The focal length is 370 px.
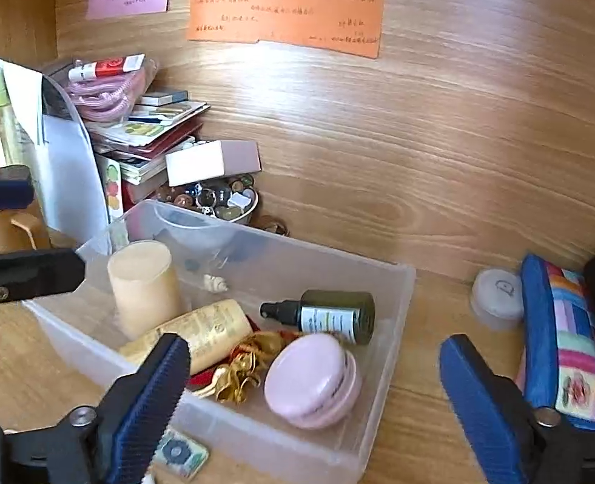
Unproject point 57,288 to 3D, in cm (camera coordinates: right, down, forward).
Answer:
(-9.4, 1.8, 12.5)

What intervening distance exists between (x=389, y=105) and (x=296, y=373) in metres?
0.245

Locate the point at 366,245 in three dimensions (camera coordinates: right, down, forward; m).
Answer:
(0.075, 0.003, 0.405)

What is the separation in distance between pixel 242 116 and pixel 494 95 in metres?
0.255

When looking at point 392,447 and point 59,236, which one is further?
point 59,236

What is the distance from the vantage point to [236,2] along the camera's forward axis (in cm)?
31.8

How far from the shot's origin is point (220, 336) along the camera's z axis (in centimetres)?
26.2

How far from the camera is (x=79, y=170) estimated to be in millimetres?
342

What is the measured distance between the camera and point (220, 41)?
347mm

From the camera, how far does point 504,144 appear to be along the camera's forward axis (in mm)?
295

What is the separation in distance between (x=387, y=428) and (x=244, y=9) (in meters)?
0.394

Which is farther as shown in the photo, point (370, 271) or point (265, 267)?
point (265, 267)

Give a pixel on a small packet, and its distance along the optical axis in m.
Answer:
(181,455), 0.206 m

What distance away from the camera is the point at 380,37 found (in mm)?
291

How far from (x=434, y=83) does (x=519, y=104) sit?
79mm

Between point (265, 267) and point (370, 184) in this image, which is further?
point (370, 184)

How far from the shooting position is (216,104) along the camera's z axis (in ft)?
1.278

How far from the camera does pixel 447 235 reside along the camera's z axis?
1.192 feet
